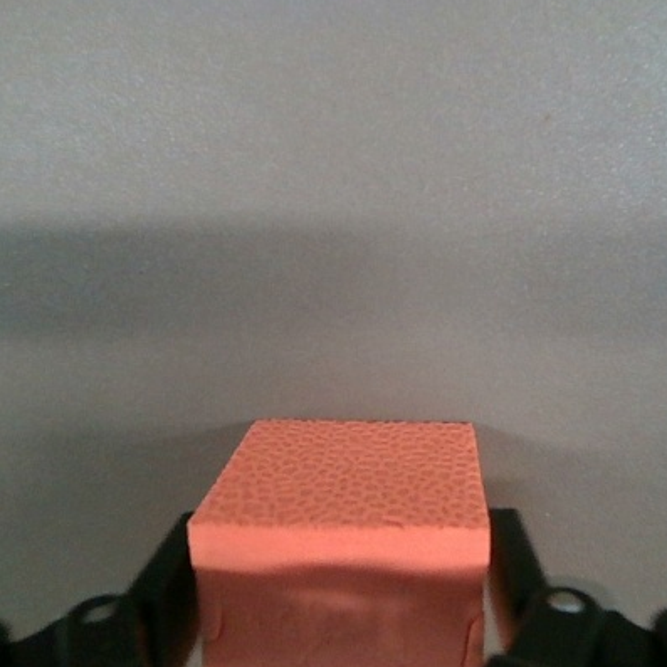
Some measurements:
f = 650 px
Would you say the block is less than 10 centimeters from the gripper's fingertips? Return a boolean. True
